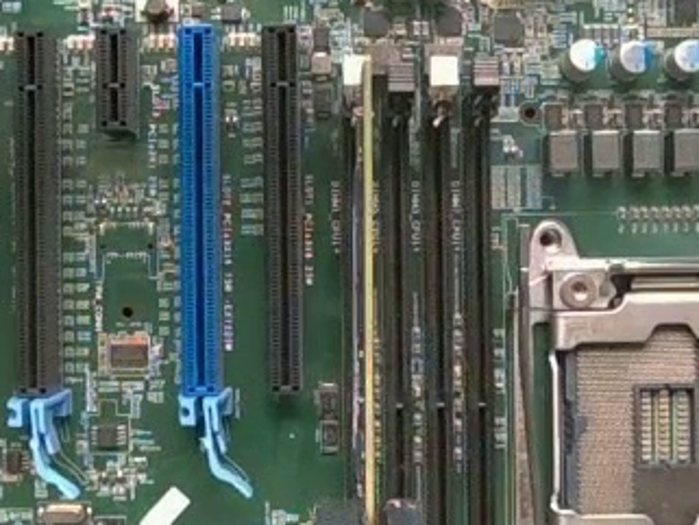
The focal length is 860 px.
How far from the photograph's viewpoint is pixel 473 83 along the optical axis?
20.0 cm

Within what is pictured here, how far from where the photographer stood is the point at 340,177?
217mm

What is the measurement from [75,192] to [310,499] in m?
0.098

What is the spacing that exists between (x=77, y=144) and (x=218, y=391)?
0.235ft

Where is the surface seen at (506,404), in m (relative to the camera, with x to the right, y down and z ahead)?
(0.039, 0.035, 0.218)

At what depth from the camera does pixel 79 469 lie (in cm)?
21.5

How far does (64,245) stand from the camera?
0.214 m

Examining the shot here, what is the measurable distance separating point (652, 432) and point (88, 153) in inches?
6.24

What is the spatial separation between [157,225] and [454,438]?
0.300 ft

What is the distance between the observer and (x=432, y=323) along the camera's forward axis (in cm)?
21.6

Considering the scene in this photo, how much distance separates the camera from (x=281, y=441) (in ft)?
0.712

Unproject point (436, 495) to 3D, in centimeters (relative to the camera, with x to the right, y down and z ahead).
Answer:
(2.2, 5.8, 21.6)

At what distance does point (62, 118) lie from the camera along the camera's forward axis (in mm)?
214

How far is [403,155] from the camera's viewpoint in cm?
21.4

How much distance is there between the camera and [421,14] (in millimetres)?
218

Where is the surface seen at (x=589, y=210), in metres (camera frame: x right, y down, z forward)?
(0.061, -0.013, 0.220)

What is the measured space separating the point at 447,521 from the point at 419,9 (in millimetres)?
129

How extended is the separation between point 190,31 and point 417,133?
0.201 ft
